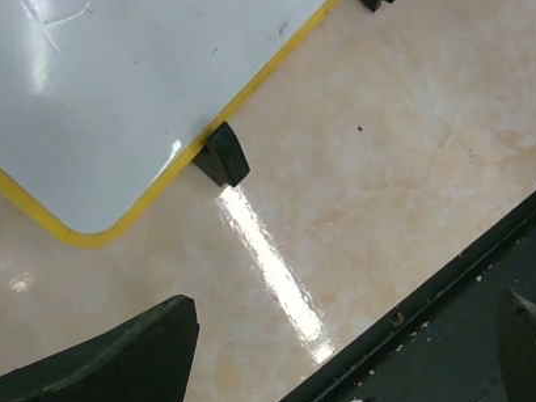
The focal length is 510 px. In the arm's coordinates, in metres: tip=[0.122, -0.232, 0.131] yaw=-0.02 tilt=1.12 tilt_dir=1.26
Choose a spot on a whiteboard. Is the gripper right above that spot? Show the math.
Whiteboard: pixel (80, 53)
Going straight down, the gripper lands at: (222, 315)
Error right in the picture ~ -0.073 m
Error up in the picture ~ 0.088 m
Picture right, in the arm's axes = (cos(yaw), sin(yaw)) = (cos(-0.02), sin(-0.02)) = (1.000, -0.020)
Picture up, in the arm's axes = (-sin(yaw), cos(yaw)) = (0.020, 1.000)
Move = error right * picture right + error up * picture up = -0.073 * (1.000, -0.020) + 0.088 * (0.020, 1.000) = (-0.071, 0.089) m
Target = tip + move = (0.122, -0.232) + (-0.071, 0.089) = (0.051, -0.143) m
Distance to move = sqrt((-0.071)**2 + 0.089**2) = 0.114 m
Lined up (within 0.02 m)? 0.114 >= 0.02, so no
